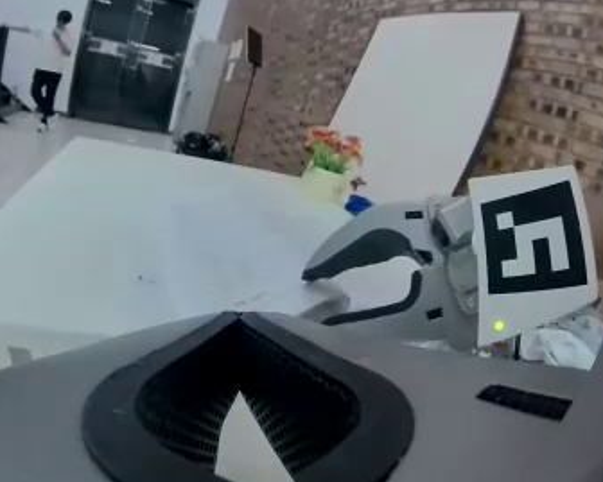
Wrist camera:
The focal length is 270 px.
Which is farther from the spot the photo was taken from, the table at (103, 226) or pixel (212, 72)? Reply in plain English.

Seen from the camera, of the table at (103, 226) and pixel (212, 72) the further one is pixel (212, 72).

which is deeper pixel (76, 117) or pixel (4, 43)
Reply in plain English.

Of the pair pixel (76, 117) and pixel (4, 43), the one farther out is pixel (76, 117).

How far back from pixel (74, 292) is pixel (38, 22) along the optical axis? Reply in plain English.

The distance from the camera to pixel (38, 22) minus the distance to pixel (74, 292) comes out to 1.92 meters.

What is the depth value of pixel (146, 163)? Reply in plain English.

Relative to the camera, pixel (146, 163) sits at a depth of 0.51 meters.

